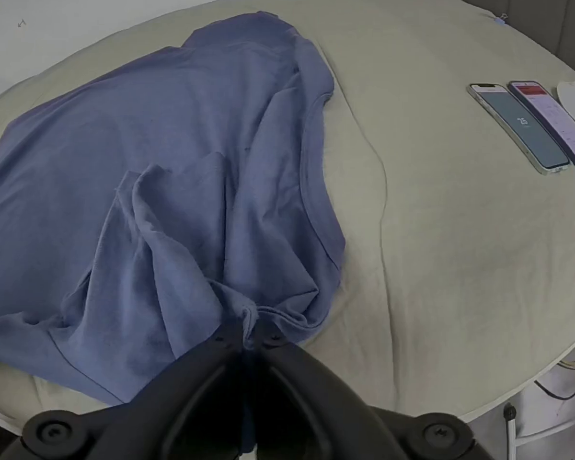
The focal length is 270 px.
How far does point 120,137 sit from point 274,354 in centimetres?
29.3

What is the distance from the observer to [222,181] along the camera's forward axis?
0.655 ft

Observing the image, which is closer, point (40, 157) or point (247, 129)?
point (247, 129)

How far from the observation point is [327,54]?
12.21 inches

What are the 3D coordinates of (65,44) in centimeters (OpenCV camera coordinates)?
(-92.2, -78.9, 69.9)

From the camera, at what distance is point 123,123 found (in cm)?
26.9

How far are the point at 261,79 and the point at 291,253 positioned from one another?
21.0cm

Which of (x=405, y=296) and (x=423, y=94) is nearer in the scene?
(x=405, y=296)

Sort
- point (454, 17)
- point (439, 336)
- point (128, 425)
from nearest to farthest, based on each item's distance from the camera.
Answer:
point (128, 425) → point (439, 336) → point (454, 17)

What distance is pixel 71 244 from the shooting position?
19.8cm

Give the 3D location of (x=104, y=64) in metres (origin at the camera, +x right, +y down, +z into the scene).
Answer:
(-0.393, -0.362, 0.428)

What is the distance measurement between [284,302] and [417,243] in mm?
93

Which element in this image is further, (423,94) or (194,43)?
(194,43)

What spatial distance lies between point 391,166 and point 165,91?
0.920 ft

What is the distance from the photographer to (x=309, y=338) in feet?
0.466

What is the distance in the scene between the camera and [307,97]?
9.55 inches

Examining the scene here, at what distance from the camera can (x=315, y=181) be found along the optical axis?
193mm

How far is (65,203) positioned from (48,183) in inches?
2.37

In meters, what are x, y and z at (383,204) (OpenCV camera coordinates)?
(0.068, -0.017, 0.184)

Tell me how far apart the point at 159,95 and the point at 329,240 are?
282mm

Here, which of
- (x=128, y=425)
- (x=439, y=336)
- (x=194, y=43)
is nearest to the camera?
(x=128, y=425)

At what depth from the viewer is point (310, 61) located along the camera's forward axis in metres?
0.274

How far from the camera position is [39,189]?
23.2 cm
